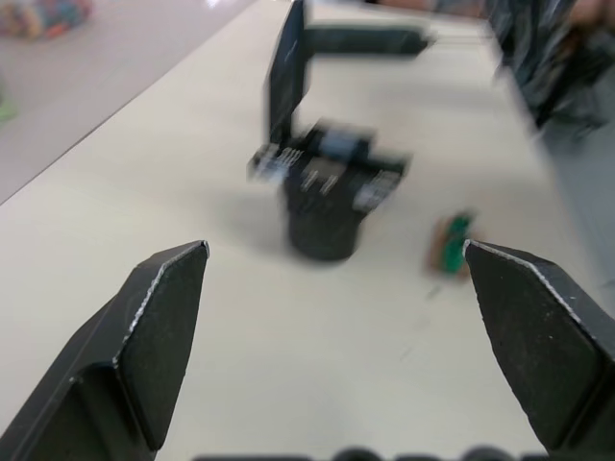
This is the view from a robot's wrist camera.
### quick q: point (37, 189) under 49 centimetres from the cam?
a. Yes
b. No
a.

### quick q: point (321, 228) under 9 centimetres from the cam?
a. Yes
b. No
b.

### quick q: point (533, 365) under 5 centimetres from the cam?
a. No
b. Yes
a.

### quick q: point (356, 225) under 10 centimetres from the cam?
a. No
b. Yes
a.

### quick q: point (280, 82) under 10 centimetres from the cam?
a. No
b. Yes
a.

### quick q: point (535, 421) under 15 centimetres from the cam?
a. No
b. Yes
b.

